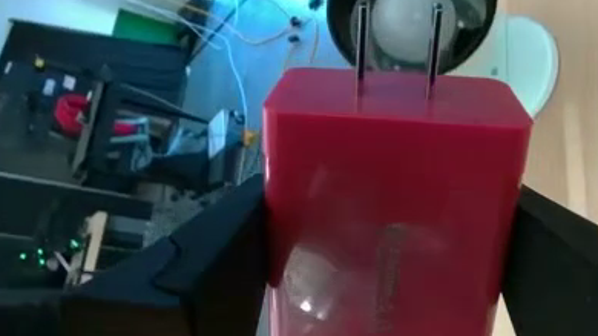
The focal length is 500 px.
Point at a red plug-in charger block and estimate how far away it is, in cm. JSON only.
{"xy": [396, 164], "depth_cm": 8.7}
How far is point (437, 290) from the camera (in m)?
0.093
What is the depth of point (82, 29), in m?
4.474
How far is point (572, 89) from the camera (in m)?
0.382
